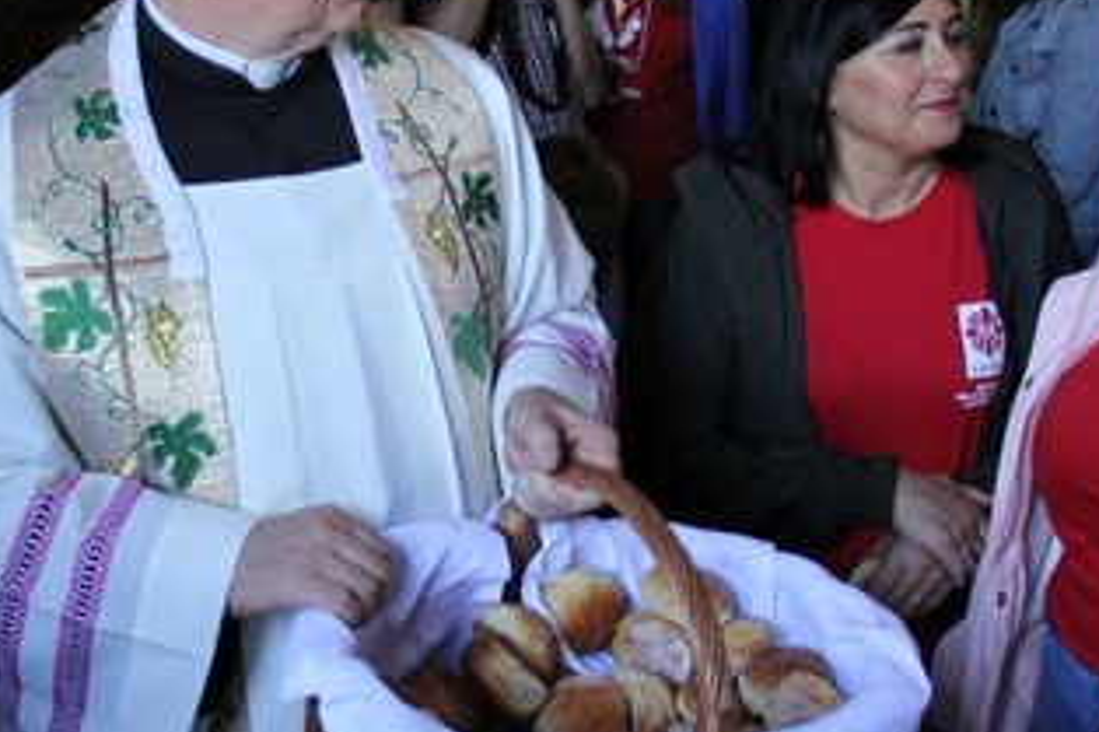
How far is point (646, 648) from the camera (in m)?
1.76
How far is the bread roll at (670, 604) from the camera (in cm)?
184.3
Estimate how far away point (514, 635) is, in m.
1.80
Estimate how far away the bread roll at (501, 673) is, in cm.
175.0
